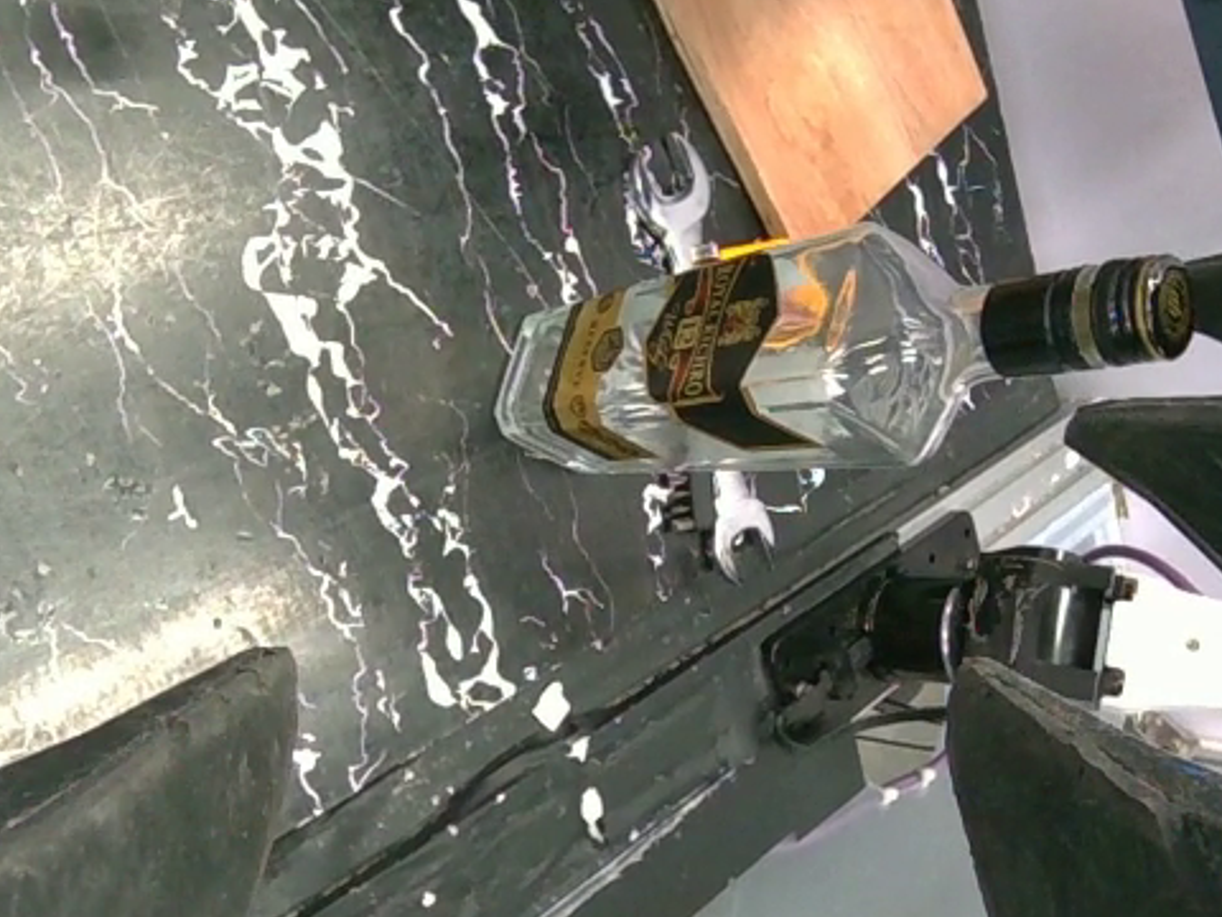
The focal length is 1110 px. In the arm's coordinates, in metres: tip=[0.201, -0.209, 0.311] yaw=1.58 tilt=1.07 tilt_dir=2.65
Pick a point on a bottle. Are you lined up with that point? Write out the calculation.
Bottle: pixel (793, 357)
Going straight down, the gripper lands at: (59, 594)
Offset right in the picture ≈ 0.172 m
Offset up in the picture ≈ 0.076 m
Picture right, in the arm's axes = (cos(yaw), sin(yaw)) = (cos(1.58), sin(1.58)) = (-0.009, 1.000)
Picture up, in the arm's axes = (-sin(yaw), cos(yaw)) = (-1.000, -0.009)
Move = offset right × picture right + offset up × picture up = 0.172 × (-0.009, 1.000) + 0.076 × (-1.000, -0.009) = (-0.078, 0.171) m
Target = tip + move = (0.201, -0.209) + (-0.078, 0.171) = (0.123, -0.038) m
Length of the move = √((-0.078)² + 0.171²) = 0.188 m
Lined up (within 0.02 m)? 0.188 ≥ 0.02, so no
